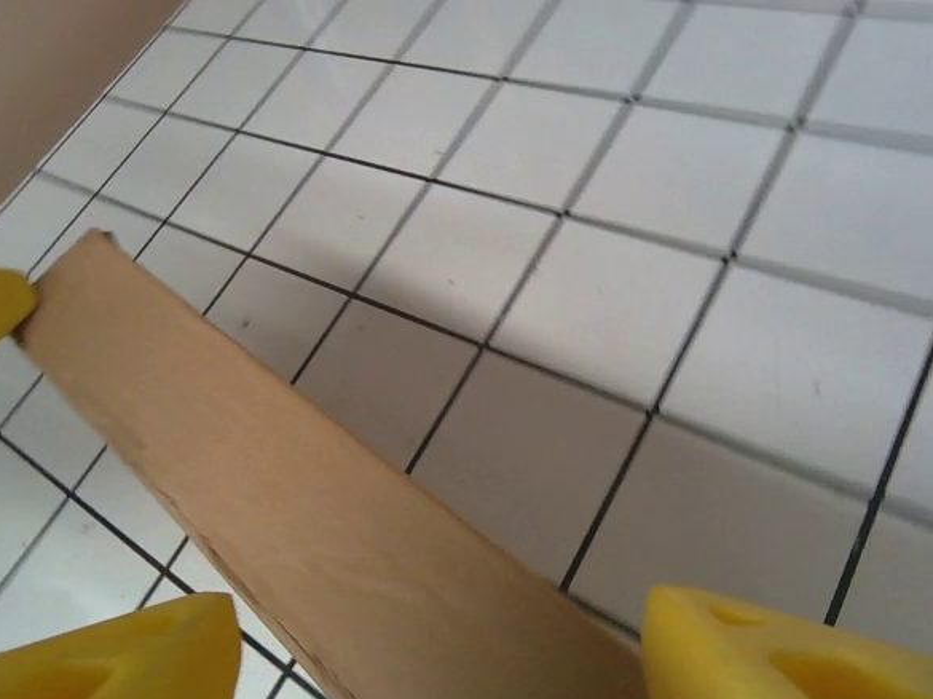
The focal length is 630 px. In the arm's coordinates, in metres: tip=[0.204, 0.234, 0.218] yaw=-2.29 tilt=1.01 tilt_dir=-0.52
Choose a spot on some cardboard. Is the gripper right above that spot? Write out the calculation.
Cardboard: at (445, 650)
Going straight down, the gripper lands at: (512, 660)
Gap right in the picture ≈ -0.015 m
Gap up in the picture ≈ 0.003 m
Picture right, in the arm's axes = (cos(yaw), sin(yaw)) = (cos(-2.29), sin(-2.29)) = (-0.659, -0.752)
Picture up, in the arm's axes = (-sin(yaw), cos(yaw)) = (0.752, -0.659)
Move = gap right × picture right + gap up × picture up = -0.015 × (-0.659, -0.752) + 0.003 × (0.752, -0.659) = (0.012, 0.009) m
Target = tip + move = (0.204, 0.234) + (0.012, 0.009) = (0.216, 0.243) m
Distance to move = √(0.012² + 0.009²) = 0.015 m
Lined up (within 0.02 m)? 0.015 < 0.02, so yes
